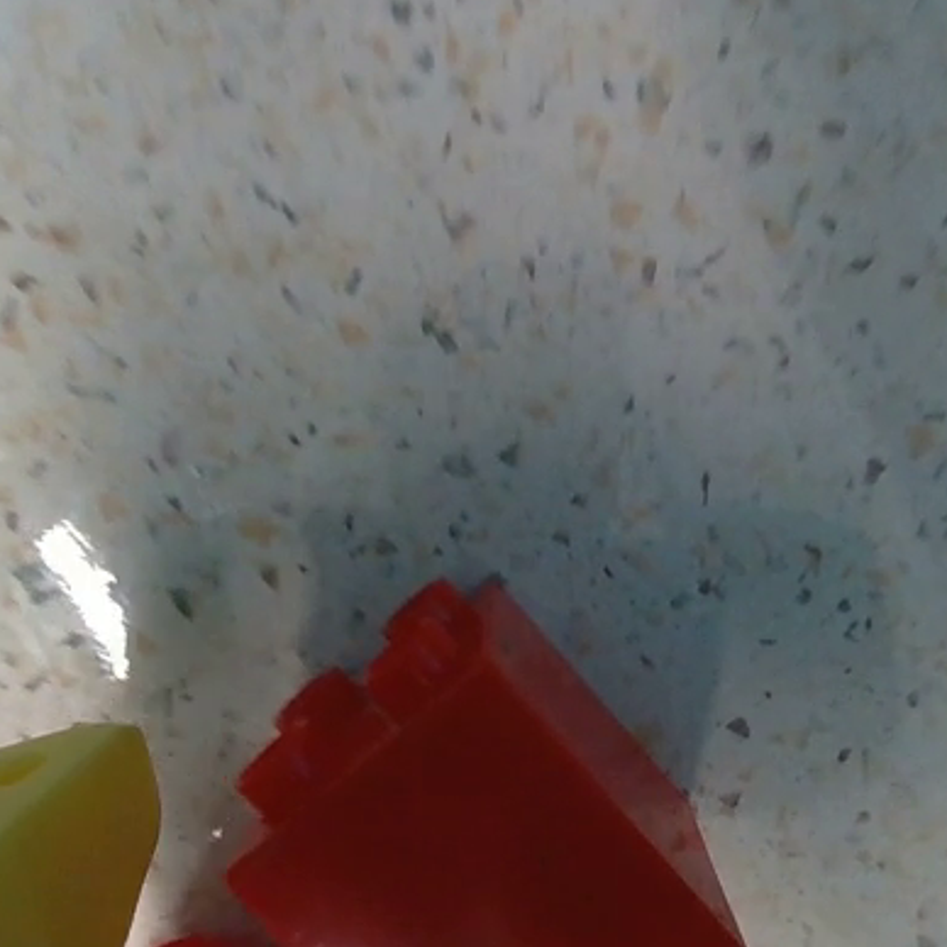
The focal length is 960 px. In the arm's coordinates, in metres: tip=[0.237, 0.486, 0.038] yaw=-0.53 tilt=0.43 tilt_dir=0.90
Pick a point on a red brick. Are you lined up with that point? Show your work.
Red brick: at (479, 821)
Going straight down, the gripper lands at: (557, 769)
Error right in the picture ≈ -0.007 m
Error up in the picture ≈ -0.002 m
Picture right, in the arm's axes = (cos(yaw), sin(yaw)) = (cos(-0.53), sin(-0.53)) = (0.863, -0.506)
Picture up, in the arm's axes = (-sin(yaw), cos(yaw)) = (0.506, 0.863)
Move = error right * picture right + error up * picture up = -0.007 * (0.863, -0.506) + (-0.002) * (0.506, 0.863) = (-0.007, 0.002) m
Goal = tip + move = (0.237, 0.486) + (-0.007, 0.002) = (0.230, 0.488) m
Distance to move = sqrt((-0.007)^2 + 0.002^2) = 0.007 m
Lined up (within 0.02 m)? 0.007 < 0.02, so yes
